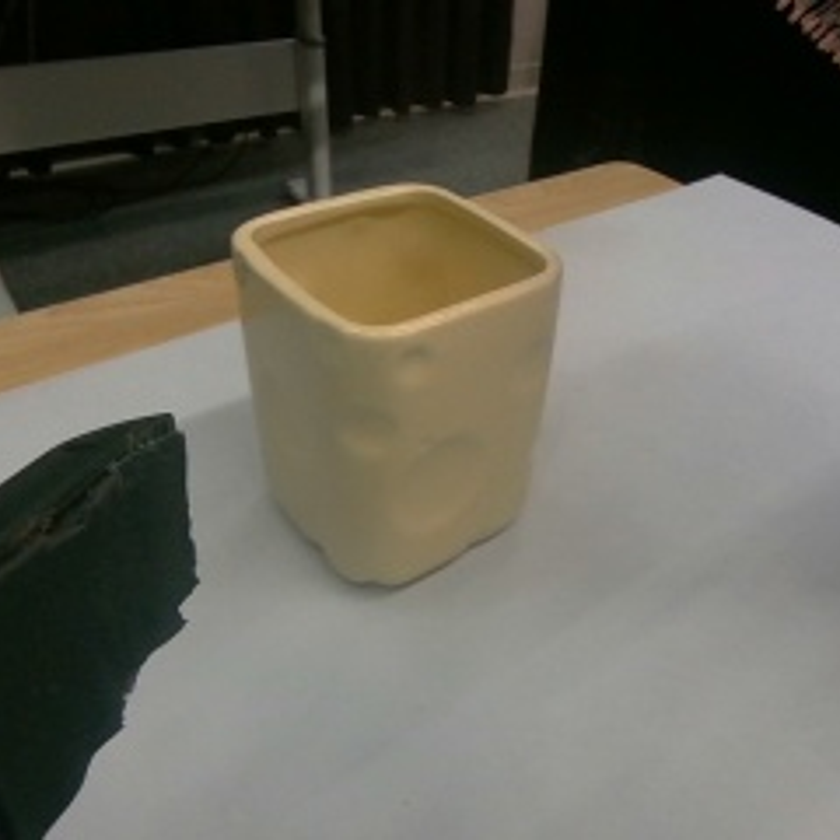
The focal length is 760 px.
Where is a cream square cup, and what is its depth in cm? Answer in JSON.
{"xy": [400, 288], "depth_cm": 29.0}
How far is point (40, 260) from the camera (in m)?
1.608
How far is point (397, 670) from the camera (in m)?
0.246
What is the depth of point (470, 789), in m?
0.219
